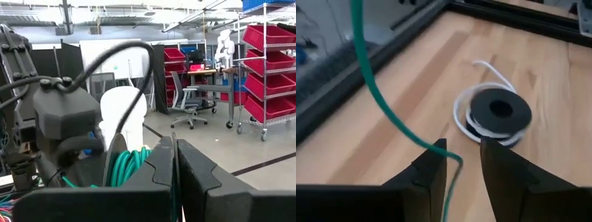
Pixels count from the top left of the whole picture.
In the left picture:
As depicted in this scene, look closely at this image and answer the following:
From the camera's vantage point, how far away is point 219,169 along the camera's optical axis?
0.069m

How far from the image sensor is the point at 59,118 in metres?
0.198

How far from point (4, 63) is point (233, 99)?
334.6 centimetres

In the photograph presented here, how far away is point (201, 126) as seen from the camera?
352.2cm

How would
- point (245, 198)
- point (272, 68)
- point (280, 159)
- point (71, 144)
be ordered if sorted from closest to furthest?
1. point (245, 198)
2. point (71, 144)
3. point (280, 159)
4. point (272, 68)

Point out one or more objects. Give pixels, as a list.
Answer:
- teal cord (133, 161)

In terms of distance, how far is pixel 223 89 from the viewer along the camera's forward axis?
3.327 m

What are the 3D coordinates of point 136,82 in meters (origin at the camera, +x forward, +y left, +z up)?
(4.987, 0.293, 0.696)

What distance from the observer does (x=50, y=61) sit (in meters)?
3.902

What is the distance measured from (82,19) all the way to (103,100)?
408.0cm

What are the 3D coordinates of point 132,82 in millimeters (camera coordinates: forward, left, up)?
(4959, 367, 708)

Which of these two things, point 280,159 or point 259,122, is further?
point 259,122

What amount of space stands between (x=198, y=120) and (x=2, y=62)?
3719 millimetres

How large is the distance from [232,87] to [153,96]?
2150 mm

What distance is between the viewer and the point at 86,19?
5.036 metres

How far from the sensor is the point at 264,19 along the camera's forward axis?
8.117 ft

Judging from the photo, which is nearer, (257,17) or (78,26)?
(257,17)

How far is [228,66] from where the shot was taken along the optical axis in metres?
3.185
